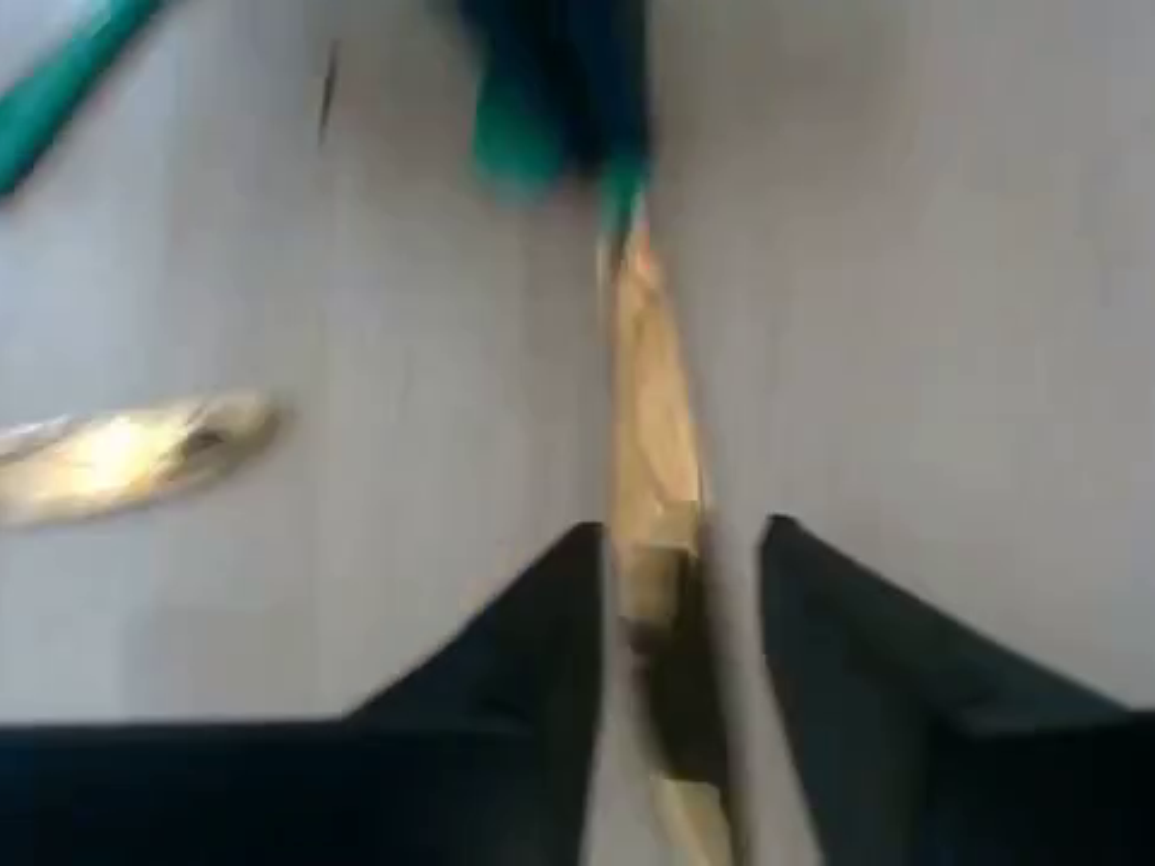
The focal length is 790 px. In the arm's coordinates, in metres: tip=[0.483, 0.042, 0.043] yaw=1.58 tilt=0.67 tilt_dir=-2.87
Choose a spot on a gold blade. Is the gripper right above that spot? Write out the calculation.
Gold blade: pixel (58, 470)
Going straight down, the gripper lands at: (709, 588)
Error right in the picture ≈ -0.150 m
Error up in the picture ≈ 0.030 m
Picture right, in the arm's axes = (cos(yaw), sin(yaw)) = (cos(1.58), sin(1.58)) = (-0.009, 1.000)
Picture up, in the arm's axes = (-sin(yaw), cos(yaw)) = (-1.000, -0.009)
Move = error right × picture right + error up × picture up = -0.150 × (-0.009, 1.000) + 0.030 × (-1.000, -0.009) = (-0.029, -0.150) m
Target = tip + move = (0.483, 0.042) + (-0.029, -0.150) = (0.454, -0.108) m
Length of the move = √((-0.029)² + (-0.150)²) = 0.153 m
Lined up (within 0.02 m)? 0.153 ≥ 0.02, so no
